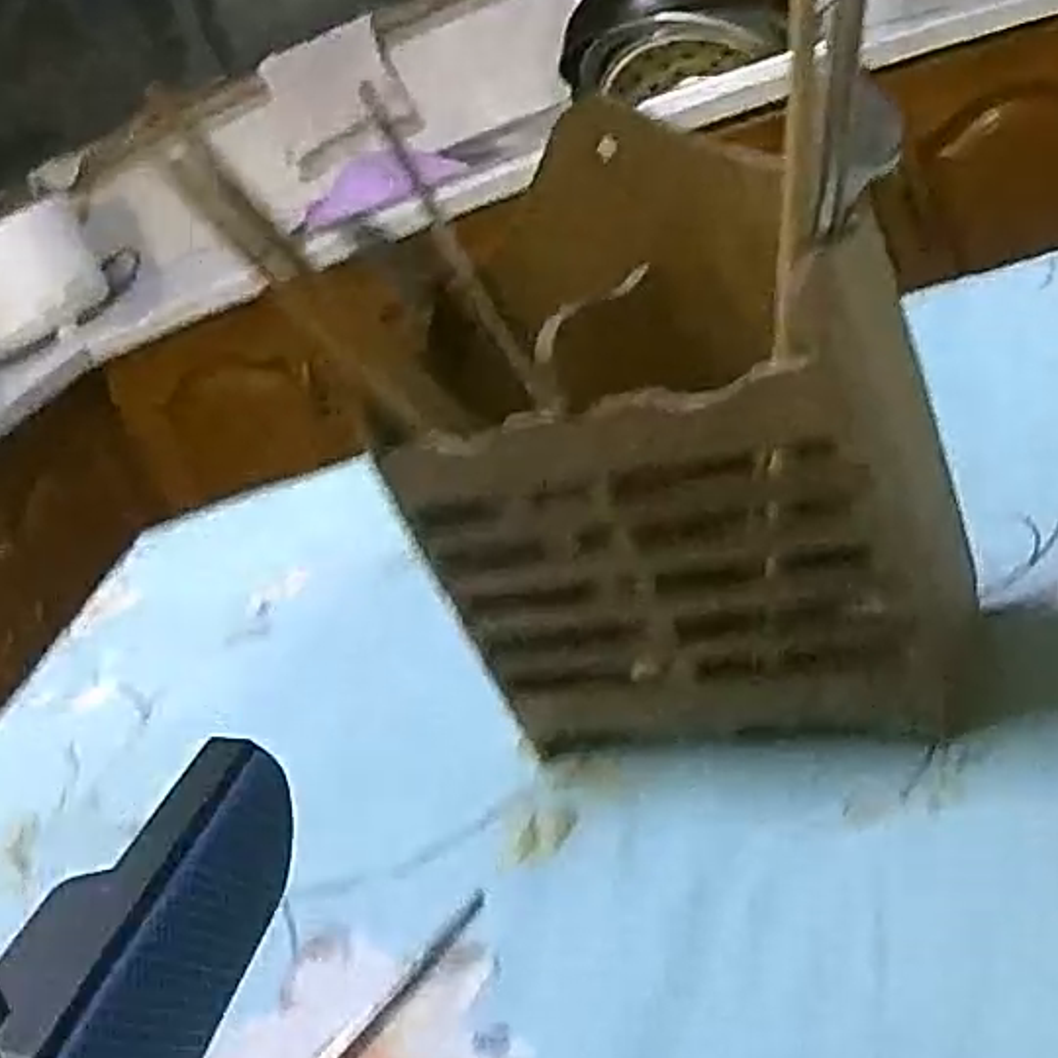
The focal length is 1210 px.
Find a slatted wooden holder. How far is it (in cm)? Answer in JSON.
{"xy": [708, 549], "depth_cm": 32.1}
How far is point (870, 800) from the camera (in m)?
0.310
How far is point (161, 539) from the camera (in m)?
0.735
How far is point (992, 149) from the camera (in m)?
1.318
